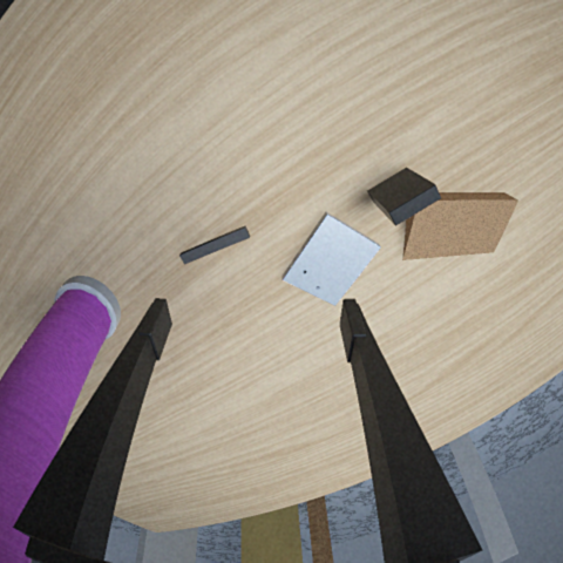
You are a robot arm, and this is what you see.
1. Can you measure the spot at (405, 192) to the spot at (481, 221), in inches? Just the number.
5
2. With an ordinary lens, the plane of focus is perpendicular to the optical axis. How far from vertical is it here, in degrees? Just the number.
59
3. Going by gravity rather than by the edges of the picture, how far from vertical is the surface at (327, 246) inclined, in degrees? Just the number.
90
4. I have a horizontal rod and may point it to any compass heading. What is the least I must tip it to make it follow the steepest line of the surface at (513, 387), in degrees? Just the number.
0
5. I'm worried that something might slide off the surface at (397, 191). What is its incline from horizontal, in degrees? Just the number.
90
